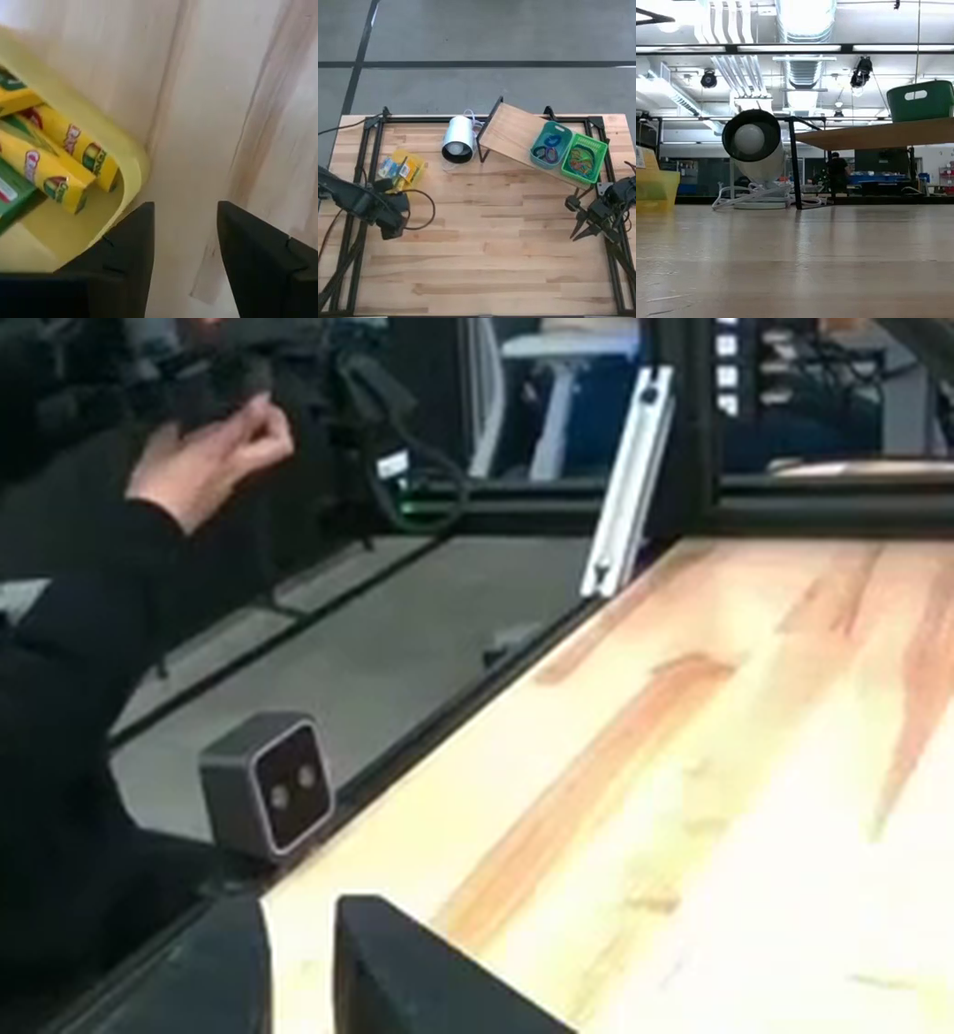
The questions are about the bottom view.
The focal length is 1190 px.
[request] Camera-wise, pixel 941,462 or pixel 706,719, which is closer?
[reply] The closer one is pixel 706,719.
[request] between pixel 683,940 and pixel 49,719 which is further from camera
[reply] Looks like pixel 49,719.
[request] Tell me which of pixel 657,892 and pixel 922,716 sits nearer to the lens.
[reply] The closer one is pixel 657,892.
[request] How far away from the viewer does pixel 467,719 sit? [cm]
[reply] The camera is 59.1 centimetres from pixel 467,719.
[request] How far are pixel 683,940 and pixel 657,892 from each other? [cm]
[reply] I get 2.9 centimetres.
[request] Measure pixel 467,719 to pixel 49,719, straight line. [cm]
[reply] Estimated: 20.1 centimetres.
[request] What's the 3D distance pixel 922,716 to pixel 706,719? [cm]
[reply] 8.3 centimetres or so.
